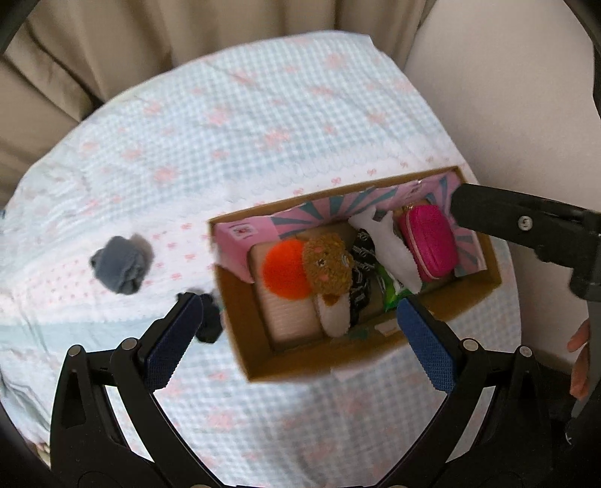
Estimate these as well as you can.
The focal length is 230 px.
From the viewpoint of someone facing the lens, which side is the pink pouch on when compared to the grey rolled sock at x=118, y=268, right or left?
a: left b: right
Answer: a: left
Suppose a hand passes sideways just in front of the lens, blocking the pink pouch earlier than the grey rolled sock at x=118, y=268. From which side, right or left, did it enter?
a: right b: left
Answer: a: right
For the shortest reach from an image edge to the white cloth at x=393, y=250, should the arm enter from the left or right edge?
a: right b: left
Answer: a: right
